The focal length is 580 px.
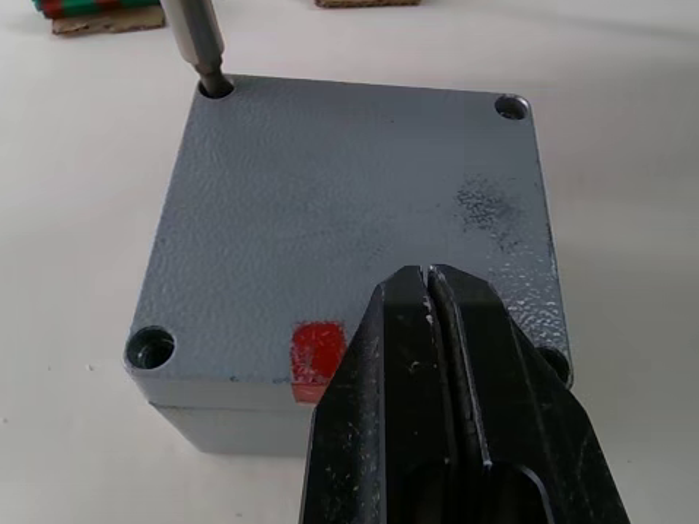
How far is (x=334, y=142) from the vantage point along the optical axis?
12.3 centimetres

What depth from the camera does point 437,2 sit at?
238 mm

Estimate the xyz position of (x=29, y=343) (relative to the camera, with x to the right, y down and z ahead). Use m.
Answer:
(-0.086, 0.022, 0.157)

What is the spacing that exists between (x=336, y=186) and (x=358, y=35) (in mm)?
132

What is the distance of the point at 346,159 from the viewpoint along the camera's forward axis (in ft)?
0.397

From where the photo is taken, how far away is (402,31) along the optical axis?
22.8 centimetres

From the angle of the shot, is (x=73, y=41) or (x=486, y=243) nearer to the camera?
(x=486, y=243)

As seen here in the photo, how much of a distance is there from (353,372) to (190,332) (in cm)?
4.0

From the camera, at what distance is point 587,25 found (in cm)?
23.4

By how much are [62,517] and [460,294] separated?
11.2 centimetres

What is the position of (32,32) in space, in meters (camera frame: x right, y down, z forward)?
(-0.122, -0.088, 0.220)

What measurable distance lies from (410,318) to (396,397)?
0.057 ft

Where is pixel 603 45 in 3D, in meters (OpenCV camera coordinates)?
(0.104, -0.089, 0.228)

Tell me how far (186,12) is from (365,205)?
51 millimetres

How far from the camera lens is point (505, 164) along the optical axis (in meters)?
0.123

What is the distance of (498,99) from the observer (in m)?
0.133

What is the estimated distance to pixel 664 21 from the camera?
0.780 ft

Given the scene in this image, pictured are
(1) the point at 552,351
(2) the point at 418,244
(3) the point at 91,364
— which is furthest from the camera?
(3) the point at 91,364

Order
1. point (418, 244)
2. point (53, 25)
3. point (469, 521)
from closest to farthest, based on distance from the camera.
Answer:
point (469, 521), point (418, 244), point (53, 25)

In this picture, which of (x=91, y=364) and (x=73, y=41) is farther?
(x=73, y=41)

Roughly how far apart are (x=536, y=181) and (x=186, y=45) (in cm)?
7.8

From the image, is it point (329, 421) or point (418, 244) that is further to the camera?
point (418, 244)

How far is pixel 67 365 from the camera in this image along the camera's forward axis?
155 mm
